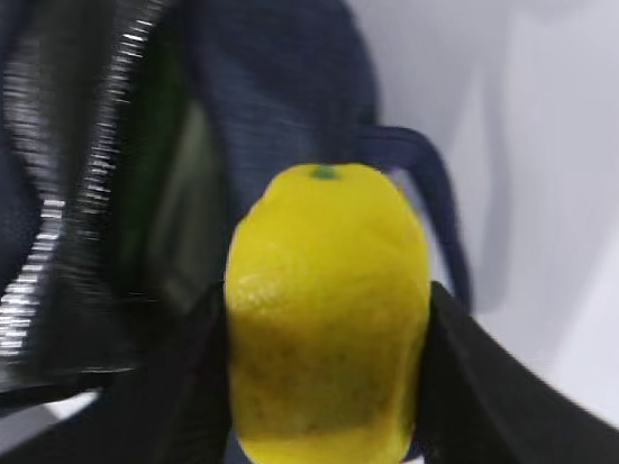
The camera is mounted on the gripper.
How far away from the viewer does the lemon @ (x=327, y=320) sit, in cm? Round it. Digits only.
10
How far away from the viewer does the spot at (x=374, y=462) sit, in cm? Round it. Digits only.
11
How far away from the viewer does the spot at (x=466, y=288) sit, in cm? Round it. Digits only.
28
How far away from the viewer does the spot at (x=392, y=300) sit, in cm? Round it. Digits only.
10
How far away from the viewer does the spot at (x=189, y=410) sit, in cm? Round it. Digits only.
8
How far away from the viewer does the spot at (x=83, y=419) sit, in cm? Round it. Digits only.
8
